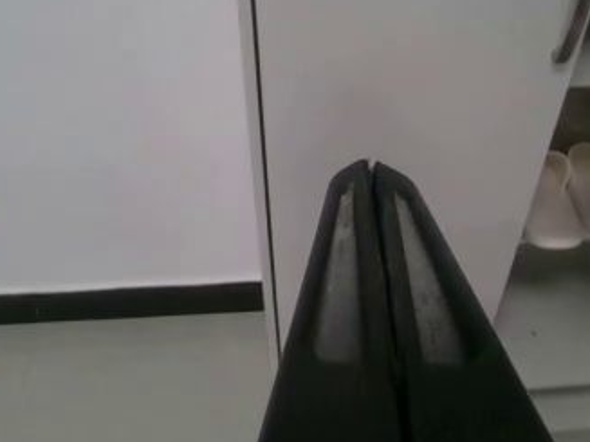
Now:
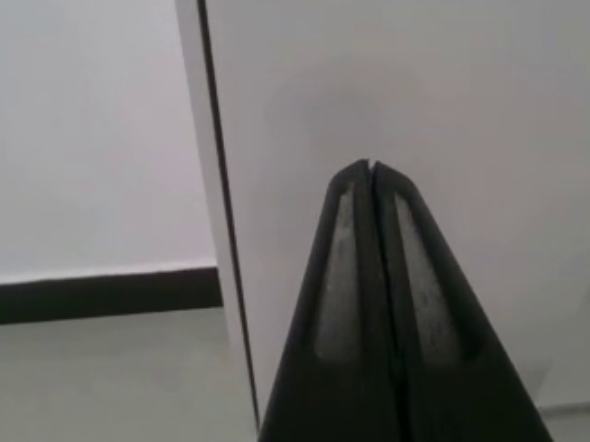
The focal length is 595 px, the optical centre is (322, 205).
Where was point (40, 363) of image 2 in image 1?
[121, 350]
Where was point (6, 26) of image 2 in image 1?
[121, 120]
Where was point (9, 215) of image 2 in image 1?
[106, 242]
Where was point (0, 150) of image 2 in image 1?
[106, 198]
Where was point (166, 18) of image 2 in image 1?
[230, 117]
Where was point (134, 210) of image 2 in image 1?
[195, 240]
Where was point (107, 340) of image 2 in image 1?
[169, 333]
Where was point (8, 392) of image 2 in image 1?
[98, 370]
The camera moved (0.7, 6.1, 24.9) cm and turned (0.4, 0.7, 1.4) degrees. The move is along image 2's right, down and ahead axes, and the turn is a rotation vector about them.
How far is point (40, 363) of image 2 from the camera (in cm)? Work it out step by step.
In image 1: (121, 350)
Lens distortion: small
With the camera's turn undone = (121, 350) rotated by (-0.4, -0.7, -1.4) degrees = (116, 360)
Disparity in x = 116 - 40 = 76 px
Pixels from centre = 116 - 322 = -206 px
Depth = (focal length × move right - pixels from centre × move ahead) / disparity = (595 × 0.7 - (-206) × 24.9) / 76 = (416.5 - (-5129.4)) / 76 = 5545.9 / 76 = 73.0 cm
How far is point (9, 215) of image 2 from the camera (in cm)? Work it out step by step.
In image 1: (106, 242)
Lens distortion: small
With the camera's turn undone = (106, 242) rotated by (-0.4, -0.7, -1.4) degrees = (99, 252)
Disparity in x = 99 - 9 = 90 px
Pixels from centre = 99 - 322 = -223 px
Depth = (focal length × move right - pixels from centre × move ahead) / disparity = (595 × 0.7 - (-223) × 24.9) / 90 = (416.5 - (-5552.7)) / 90 = 5969.2 / 90 = 66.3 cm
